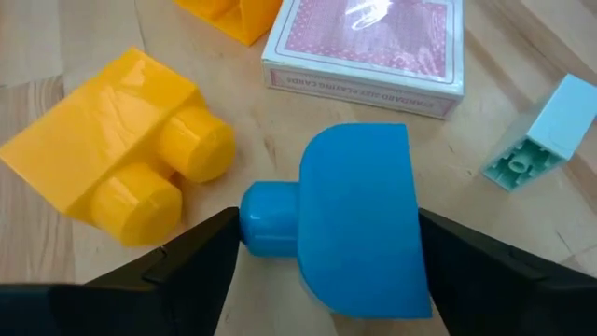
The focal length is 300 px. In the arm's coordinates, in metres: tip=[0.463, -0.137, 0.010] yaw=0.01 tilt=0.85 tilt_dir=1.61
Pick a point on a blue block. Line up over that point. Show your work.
Blue block: pixel (359, 219)
Where the gripper would land: (327, 222)
Gap right in the picture ≈ 0.008 m
Gap up in the picture ≈ -0.005 m
Picture right, in the arm's axes = (cos(yaw), sin(yaw)) = (cos(0.01), sin(0.01)) = (1.000, 0.010)
Picture up, in the arm's axes = (-sin(yaw), cos(yaw)) = (-0.010, 1.000)
Move = gap right * picture right + gap up * picture up = 0.008 * (1.000, 0.010) + (-0.005) * (-0.010, 1.000) = (0.008, -0.005) m
Target = tip + move = (0.463, -0.137) + (0.008, -0.005) = (0.471, -0.142) m
Distance to move = sqrt(0.008^2 + (-0.005)^2) = 0.009 m
Lined up before the move (within 0.02 m)? 0.009 < 0.02, so yes
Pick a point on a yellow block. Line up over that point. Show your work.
Yellow block: pixel (121, 168)
Where the gripper would land: (327, 222)
Gap right in the picture ≈ -0.073 m
Gap up in the picture ≈ 0.016 m
Picture right, in the arm's axes = (cos(yaw), sin(yaw)) = (cos(0.01), sin(0.01)) = (1.000, 0.010)
Picture up, in the arm's axes = (-sin(yaw), cos(yaw)) = (-0.010, 1.000)
Move = gap right * picture right + gap up * picture up = -0.073 * (1.000, 0.010) + 0.016 * (-0.010, 1.000) = (-0.073, 0.015) m
Target = tip + move = (0.463, -0.137) + (-0.073, 0.015) = (0.390, -0.122) m
Distance to move = sqrt((-0.073)^2 + 0.015^2) = 0.075 m
Lined up before the move (within 0.02 m)? 0.075 >= 0.02, so no
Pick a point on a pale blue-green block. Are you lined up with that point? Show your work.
Pale blue-green block: pixel (551, 131)
Where the gripper would land: (327, 222)
Gap right in the picture ≈ 0.080 m
Gap up in the picture ≈ 0.027 m
Picture right, in the arm's axes = (cos(yaw), sin(yaw)) = (cos(0.01), sin(0.01)) = (1.000, 0.010)
Picture up, in the arm's axes = (-sin(yaw), cos(yaw)) = (-0.010, 1.000)
Move = gap right * picture right + gap up * picture up = 0.080 * (1.000, 0.010) + 0.027 * (-0.010, 1.000) = (0.080, 0.028) m
Target = tip + move = (0.463, -0.137) + (0.080, 0.028) = (0.543, -0.109) m
Distance to move = sqrt(0.080^2 + 0.028^2) = 0.085 m
Lined up (within 0.02 m)? 0.085 >= 0.02, so no
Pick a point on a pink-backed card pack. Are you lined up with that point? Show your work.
Pink-backed card pack: pixel (369, 47)
Where the gripper would land: (327, 222)
Gap right in the picture ≈ 0.023 m
Gap up in the picture ≈ 0.084 m
Picture right, in the arm's axes = (cos(yaw), sin(yaw)) = (cos(0.01), sin(0.01)) = (1.000, 0.010)
Picture up, in the arm's axes = (-sin(yaw), cos(yaw)) = (-0.010, 1.000)
Move = gap right * picture right + gap up * picture up = 0.023 * (1.000, 0.010) + 0.084 * (-0.010, 1.000) = (0.022, 0.084) m
Target = tip + move = (0.463, -0.137) + (0.022, 0.084) = (0.485, -0.053) m
Distance to move = sqrt(0.022^2 + 0.084^2) = 0.087 m
Lined up (within 0.02 m)? 0.087 >= 0.02, so no
